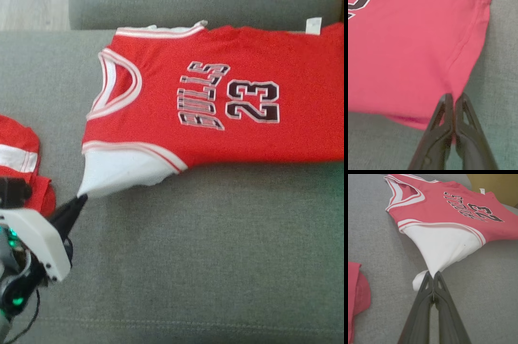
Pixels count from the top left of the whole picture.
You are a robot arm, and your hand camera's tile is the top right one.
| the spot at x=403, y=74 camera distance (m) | 0.169 |
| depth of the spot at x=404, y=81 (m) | 0.163 |
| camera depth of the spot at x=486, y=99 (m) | 0.171 |
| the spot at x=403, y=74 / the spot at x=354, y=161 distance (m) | 0.076 |
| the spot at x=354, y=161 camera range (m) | 0.161 |
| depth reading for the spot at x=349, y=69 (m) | 0.179 |
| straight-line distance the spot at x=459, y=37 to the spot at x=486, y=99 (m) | 0.061 |
